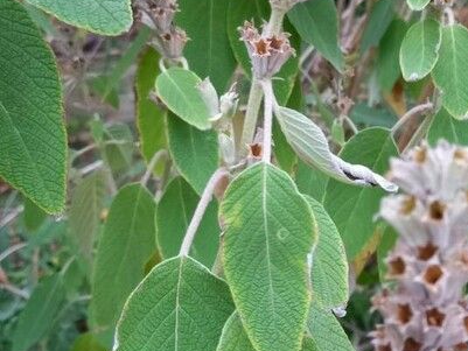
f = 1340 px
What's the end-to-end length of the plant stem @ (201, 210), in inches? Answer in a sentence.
I make the plant stem @ (201, 210) about 1.3 inches.
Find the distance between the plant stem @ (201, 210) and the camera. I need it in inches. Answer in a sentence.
I'd say 18.4 inches.
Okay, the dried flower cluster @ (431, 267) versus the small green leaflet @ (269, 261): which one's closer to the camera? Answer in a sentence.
The closer one is the dried flower cluster.
